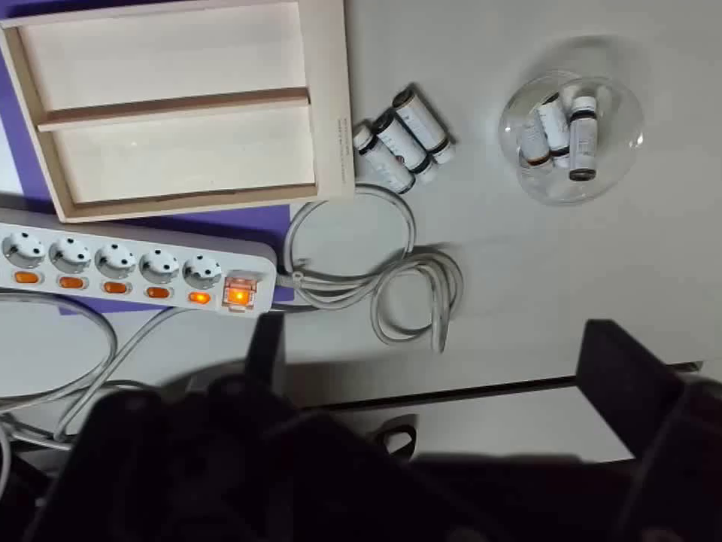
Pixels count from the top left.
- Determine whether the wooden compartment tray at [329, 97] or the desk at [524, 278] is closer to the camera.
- The wooden compartment tray
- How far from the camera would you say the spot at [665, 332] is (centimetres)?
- 73.7 centimetres
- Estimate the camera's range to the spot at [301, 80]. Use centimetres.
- 50.9 centimetres
